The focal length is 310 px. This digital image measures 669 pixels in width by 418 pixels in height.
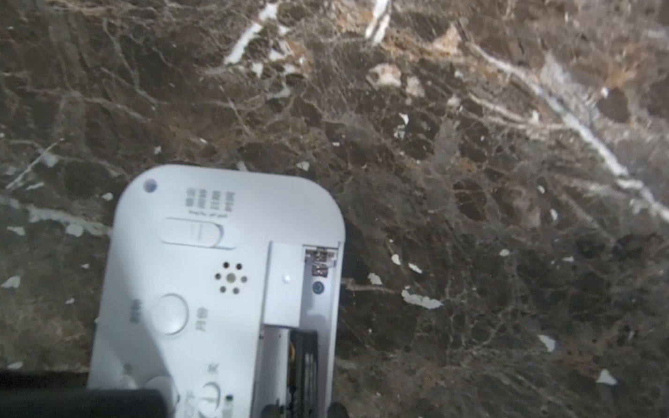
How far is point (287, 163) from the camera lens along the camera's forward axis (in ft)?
0.498

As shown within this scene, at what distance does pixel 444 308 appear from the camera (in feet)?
0.477

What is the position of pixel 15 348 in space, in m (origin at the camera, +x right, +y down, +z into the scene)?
(-0.144, 0.058, 0.121)

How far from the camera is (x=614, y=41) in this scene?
7.16 inches

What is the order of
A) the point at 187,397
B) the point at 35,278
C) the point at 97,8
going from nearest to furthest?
the point at 187,397
the point at 35,278
the point at 97,8

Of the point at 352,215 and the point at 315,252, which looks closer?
the point at 315,252

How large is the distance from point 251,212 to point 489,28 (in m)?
0.155

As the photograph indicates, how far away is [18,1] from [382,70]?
190mm

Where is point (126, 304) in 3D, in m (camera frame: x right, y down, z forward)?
(-0.065, 0.027, 0.089)

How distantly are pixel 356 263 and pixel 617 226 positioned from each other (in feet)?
0.402

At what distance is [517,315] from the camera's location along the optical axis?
0.148 m

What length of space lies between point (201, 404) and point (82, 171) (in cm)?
12.2

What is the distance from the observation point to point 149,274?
9.1 cm

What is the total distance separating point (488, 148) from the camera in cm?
16.4

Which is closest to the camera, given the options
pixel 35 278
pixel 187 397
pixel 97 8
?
pixel 187 397

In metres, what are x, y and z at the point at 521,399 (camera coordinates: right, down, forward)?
(0.081, 0.078, 0.141)

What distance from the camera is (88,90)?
0.488ft

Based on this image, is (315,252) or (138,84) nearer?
(315,252)

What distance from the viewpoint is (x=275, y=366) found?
93 mm

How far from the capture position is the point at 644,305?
0.156m

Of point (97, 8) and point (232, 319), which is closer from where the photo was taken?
point (232, 319)

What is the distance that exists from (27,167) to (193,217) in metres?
0.114

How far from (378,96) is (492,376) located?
13.1 centimetres
